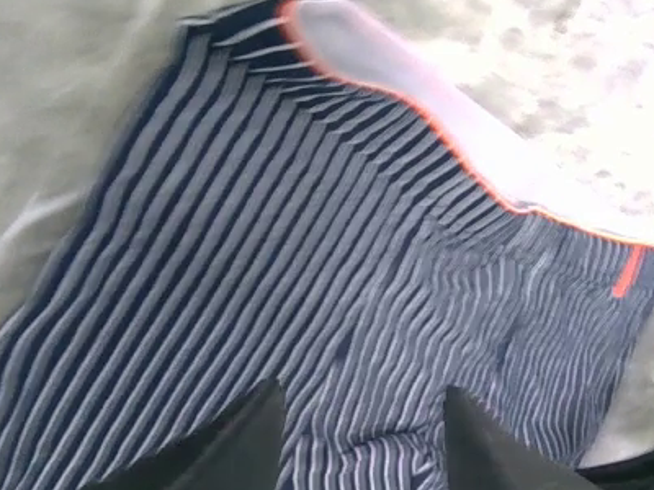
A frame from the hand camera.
<question>you're the gripper. is the striped fabric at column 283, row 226 less than 1.9 in from your fingertips? (Y/N)</question>
<answer>N</answer>
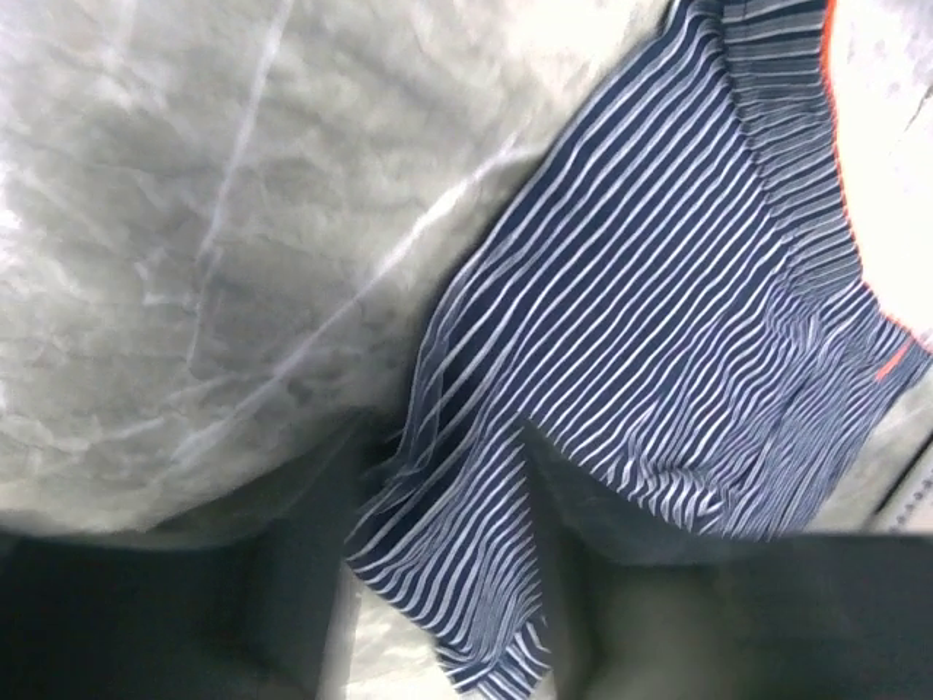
<question>you're the gripper. is the striped fabric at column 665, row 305 less than 5 in from your fingertips? (Y/N)</question>
<answer>Y</answer>
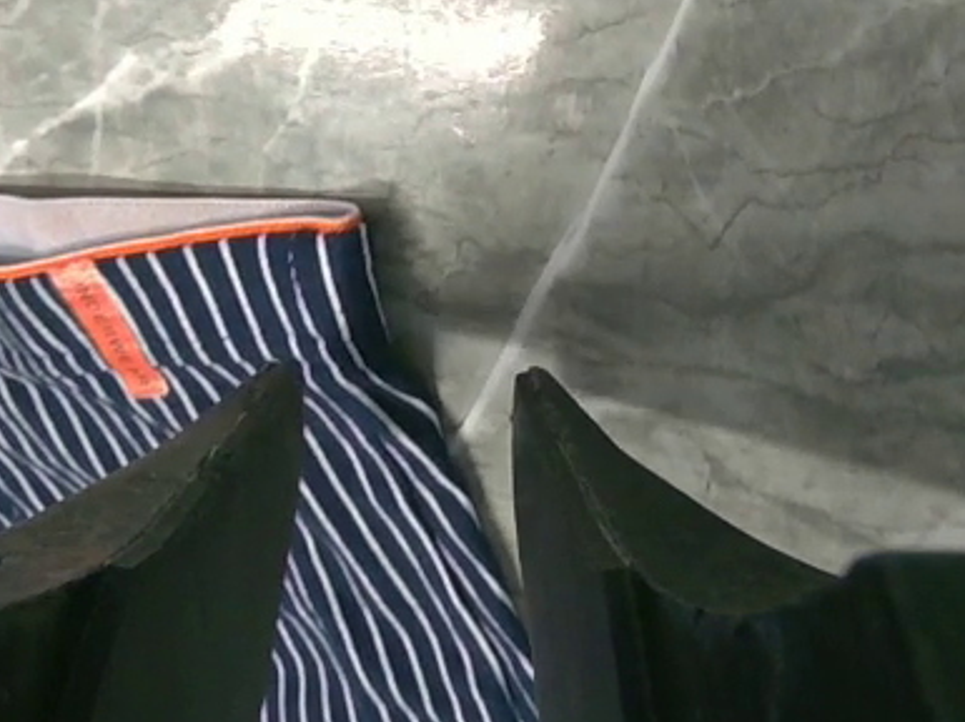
<question>you're the gripper. is the orange label less than 3 in from your fingertips? (Y/N)</question>
<answer>Y</answer>
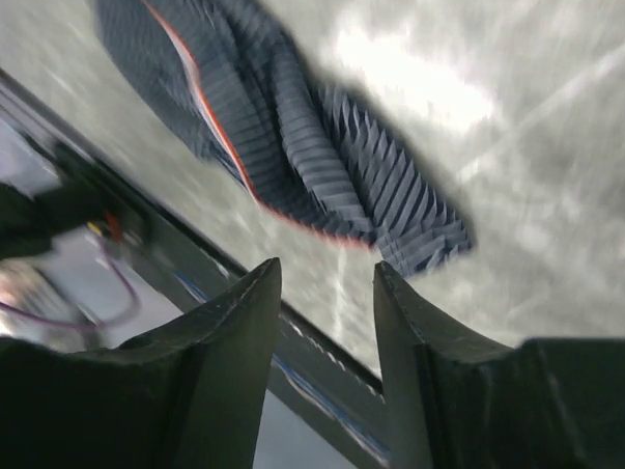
<question>you're the gripper. is the striped fabric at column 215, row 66 less than 4.1 in from your fingertips? (Y/N)</question>
<answer>N</answer>
